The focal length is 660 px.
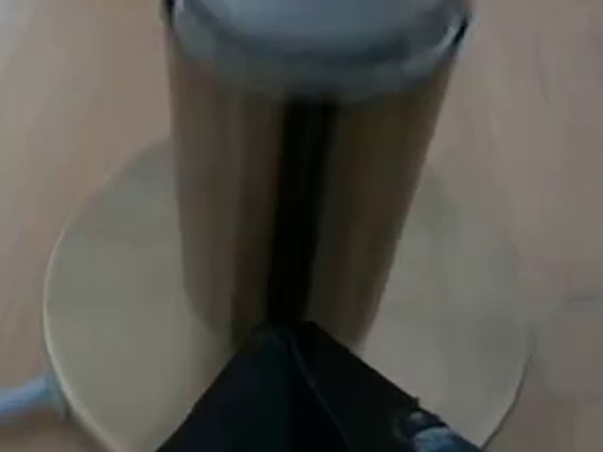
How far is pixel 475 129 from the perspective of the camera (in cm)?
19.3

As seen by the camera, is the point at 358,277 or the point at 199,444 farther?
the point at 358,277

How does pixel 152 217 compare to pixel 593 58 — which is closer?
pixel 152 217

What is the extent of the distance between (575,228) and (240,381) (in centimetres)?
11.8

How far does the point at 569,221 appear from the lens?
0.568 ft

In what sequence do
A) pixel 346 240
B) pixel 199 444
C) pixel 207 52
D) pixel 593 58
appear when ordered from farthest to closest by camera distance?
pixel 593 58 → pixel 346 240 → pixel 207 52 → pixel 199 444

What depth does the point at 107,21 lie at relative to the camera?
0.709 feet

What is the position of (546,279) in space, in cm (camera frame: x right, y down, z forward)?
(5.6, 1.2, 16.0)

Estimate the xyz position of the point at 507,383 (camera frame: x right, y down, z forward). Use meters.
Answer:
(0.040, 0.031, 0.137)

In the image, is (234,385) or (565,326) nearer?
(234,385)

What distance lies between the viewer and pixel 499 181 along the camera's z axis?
0.593 ft

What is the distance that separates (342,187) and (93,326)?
2.61 inches

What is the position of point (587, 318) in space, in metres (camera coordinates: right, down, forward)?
(0.062, 0.020, 0.154)

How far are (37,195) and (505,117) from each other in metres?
0.132

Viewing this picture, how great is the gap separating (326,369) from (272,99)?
3.5 cm

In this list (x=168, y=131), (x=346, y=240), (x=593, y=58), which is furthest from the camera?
(x=593, y=58)

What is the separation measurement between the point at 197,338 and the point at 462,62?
5.15 inches

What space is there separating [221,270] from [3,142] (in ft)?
0.313

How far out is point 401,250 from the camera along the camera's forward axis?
0.159 metres

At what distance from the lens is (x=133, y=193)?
0.157 meters

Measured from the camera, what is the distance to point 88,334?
0.132m

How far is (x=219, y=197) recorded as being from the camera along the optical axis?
0.103m

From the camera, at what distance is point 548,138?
193 millimetres
